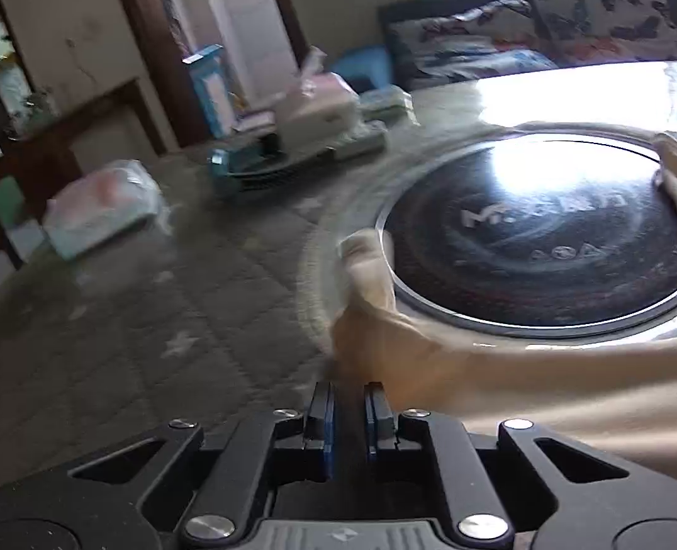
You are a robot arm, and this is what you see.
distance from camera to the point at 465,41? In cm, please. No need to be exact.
~170 centimeters

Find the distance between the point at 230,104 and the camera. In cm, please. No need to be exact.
~368 centimeters

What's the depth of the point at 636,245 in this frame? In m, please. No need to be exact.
~0.21 meters

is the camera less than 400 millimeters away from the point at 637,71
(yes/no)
no

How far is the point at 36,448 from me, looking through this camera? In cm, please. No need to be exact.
~23 centimeters

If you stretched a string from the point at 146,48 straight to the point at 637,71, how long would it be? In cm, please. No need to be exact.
~252 centimeters

